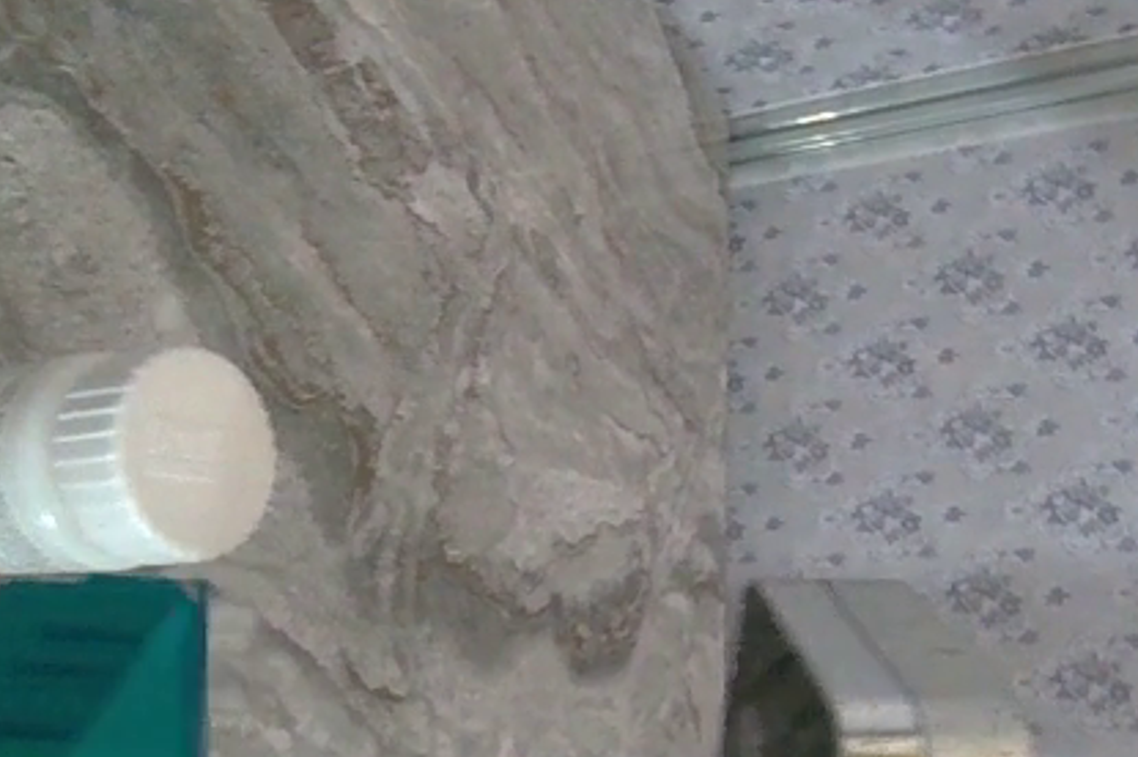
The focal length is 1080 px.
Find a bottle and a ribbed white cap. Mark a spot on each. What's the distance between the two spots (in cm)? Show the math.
Bottle: pixel (94, 459), depth ≈ 18.9 cm
Ribbed white cap: pixel (160, 445), depth ≈ 19.6 cm
Gap in the image plane ≈ 0.9 cm
Depth gap = 19.6 − 18.9 = 0.7 cm
Total distance = √(gap in the image plane² + depth gap²) = √(0.9² + 0.7²) = 1.1 cm
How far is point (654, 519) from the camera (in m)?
0.625
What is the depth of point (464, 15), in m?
0.464
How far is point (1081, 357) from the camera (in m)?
0.735
